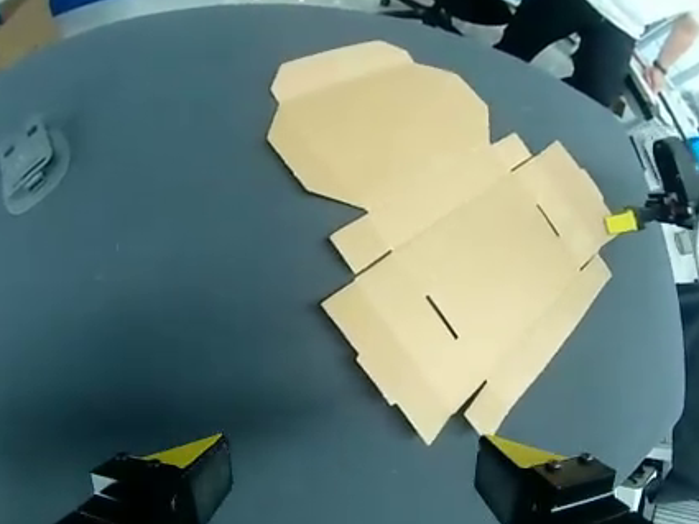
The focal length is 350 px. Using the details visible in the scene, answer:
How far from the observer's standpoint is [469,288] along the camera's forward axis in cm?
30.5

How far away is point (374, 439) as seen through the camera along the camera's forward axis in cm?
24.3

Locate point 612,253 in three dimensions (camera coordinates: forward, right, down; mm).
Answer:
(408, 388, -31)

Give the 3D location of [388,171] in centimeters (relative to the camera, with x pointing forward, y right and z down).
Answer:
(31.5, 3.6, -8.5)

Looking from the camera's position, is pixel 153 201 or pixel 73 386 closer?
pixel 73 386

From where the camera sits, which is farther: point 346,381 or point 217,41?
point 217,41

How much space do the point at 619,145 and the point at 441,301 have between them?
0.611m

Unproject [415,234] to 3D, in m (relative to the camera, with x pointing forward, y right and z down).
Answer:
(0.303, 0.058, -0.026)

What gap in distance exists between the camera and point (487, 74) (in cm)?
42.4

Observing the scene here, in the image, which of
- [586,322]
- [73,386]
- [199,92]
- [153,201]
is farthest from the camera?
[586,322]

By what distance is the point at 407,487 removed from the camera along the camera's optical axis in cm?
23.8

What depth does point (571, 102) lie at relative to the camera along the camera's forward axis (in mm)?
499

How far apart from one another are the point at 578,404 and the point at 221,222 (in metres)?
0.418

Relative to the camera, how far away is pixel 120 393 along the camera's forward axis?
199 millimetres

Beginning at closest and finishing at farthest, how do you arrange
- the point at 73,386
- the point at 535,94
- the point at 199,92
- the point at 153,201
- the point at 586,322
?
the point at 73,386, the point at 153,201, the point at 199,92, the point at 586,322, the point at 535,94

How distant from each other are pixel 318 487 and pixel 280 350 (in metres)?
0.110

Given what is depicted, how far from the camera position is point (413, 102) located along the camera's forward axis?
1.163ft

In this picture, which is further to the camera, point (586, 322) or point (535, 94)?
point (535, 94)

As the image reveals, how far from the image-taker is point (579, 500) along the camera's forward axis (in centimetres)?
5.1

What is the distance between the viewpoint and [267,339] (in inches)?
9.57

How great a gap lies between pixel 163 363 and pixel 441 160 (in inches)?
12.32

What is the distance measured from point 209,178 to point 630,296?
571mm

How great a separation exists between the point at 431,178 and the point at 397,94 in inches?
4.36
